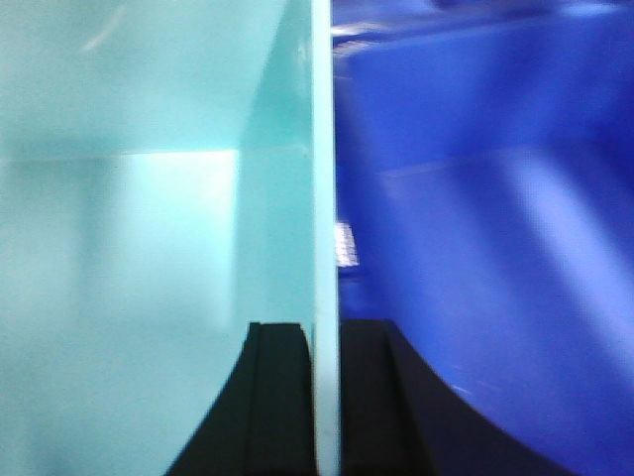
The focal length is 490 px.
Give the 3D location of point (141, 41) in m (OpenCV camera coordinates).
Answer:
(-0.080, -0.083, 0.226)

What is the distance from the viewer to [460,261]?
474mm

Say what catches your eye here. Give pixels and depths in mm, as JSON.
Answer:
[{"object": "bin", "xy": [485, 228], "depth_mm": 495}]

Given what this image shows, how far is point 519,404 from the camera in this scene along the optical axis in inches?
15.17

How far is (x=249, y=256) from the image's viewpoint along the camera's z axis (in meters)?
0.22

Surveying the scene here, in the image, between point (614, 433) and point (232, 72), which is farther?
point (614, 433)

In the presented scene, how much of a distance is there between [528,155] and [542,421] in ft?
0.95

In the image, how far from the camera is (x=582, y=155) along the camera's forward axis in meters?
0.55

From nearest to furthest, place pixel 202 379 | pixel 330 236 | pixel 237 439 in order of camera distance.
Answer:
pixel 237 439 < pixel 330 236 < pixel 202 379

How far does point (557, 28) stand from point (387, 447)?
45.1cm

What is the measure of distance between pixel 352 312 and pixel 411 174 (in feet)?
1.06

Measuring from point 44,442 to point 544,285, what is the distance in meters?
0.41

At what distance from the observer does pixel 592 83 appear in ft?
1.61

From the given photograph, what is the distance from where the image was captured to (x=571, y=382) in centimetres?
39.3

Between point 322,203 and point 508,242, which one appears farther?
point 508,242

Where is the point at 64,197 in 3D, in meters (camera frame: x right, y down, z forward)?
(-0.115, -0.012, 0.225)

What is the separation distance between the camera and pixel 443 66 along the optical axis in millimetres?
439

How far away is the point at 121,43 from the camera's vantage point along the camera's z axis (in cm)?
22.9
